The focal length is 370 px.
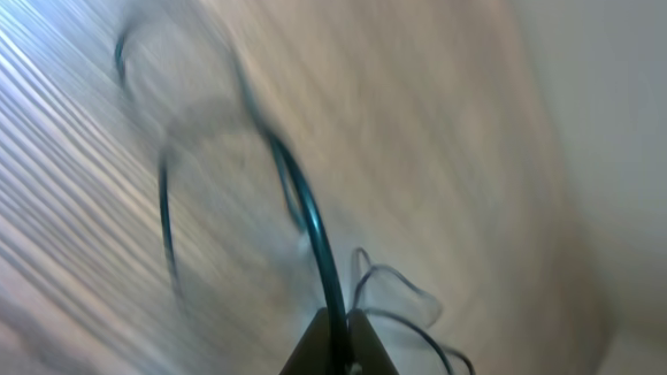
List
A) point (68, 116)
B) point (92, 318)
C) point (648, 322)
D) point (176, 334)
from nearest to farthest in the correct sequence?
point (68, 116), point (92, 318), point (176, 334), point (648, 322)

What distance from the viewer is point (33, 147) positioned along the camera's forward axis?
26.5 centimetres

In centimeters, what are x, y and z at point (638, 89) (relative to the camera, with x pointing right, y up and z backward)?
(41.0, 13.2, -48.6)

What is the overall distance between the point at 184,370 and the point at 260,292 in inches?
3.71

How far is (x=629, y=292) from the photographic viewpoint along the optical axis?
760 millimetres

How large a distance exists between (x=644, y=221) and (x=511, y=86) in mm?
346

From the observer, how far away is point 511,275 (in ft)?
2.007

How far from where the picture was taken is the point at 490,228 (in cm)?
56.5

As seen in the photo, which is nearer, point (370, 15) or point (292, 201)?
point (292, 201)

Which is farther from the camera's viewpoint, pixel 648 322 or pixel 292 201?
pixel 648 322

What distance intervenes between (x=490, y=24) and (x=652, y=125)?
268 millimetres

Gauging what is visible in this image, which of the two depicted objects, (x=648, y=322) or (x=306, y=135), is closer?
(x=306, y=135)

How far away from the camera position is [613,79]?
500 millimetres

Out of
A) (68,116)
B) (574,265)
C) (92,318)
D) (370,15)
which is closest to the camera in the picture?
(68,116)

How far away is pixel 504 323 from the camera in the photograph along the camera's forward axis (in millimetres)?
617

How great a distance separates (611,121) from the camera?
540 millimetres

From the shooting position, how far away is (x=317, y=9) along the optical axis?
372mm

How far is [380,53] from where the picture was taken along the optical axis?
0.418 metres

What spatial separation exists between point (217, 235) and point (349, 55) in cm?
22.6

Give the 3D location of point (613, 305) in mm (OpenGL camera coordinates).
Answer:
(644, -271, -824)

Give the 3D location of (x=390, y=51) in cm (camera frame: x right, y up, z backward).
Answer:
(6.5, 15.5, -42.6)

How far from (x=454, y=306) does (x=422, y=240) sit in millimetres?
131

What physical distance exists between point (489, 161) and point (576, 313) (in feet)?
1.554
